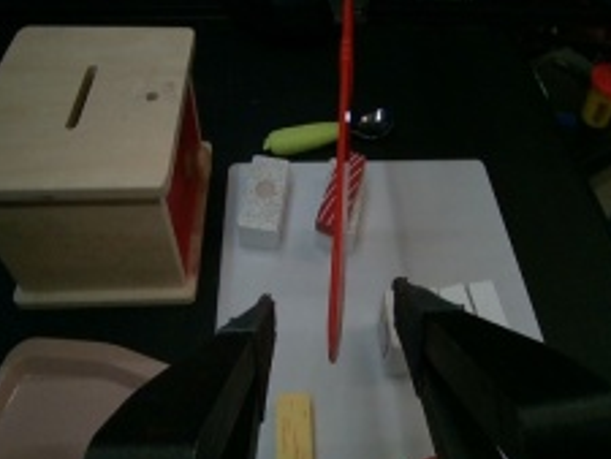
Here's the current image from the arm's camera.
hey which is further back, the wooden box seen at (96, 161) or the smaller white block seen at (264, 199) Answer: The smaller white block.
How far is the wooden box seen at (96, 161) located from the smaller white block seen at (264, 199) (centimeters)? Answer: 14.3 cm.
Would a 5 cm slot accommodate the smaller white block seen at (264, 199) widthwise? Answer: Yes.
